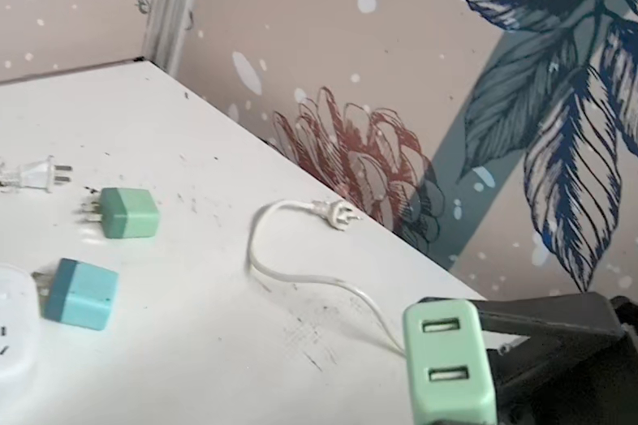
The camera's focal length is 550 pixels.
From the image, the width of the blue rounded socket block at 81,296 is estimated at 4 centimeters.
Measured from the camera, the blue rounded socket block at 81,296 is 39 centimeters away.
